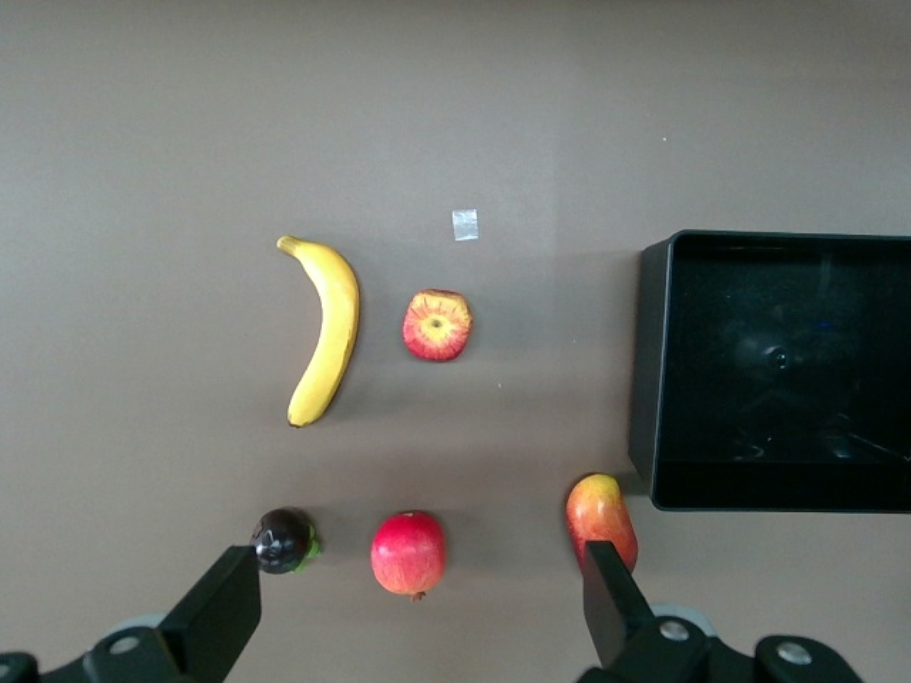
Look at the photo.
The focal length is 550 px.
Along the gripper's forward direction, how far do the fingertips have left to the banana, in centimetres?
38.1
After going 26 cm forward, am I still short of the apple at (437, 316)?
Yes.
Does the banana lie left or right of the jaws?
left
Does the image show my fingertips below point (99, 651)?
No.
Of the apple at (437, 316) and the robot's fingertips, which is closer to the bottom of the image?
The robot's fingertips.
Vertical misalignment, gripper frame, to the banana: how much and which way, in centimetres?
up 10.1
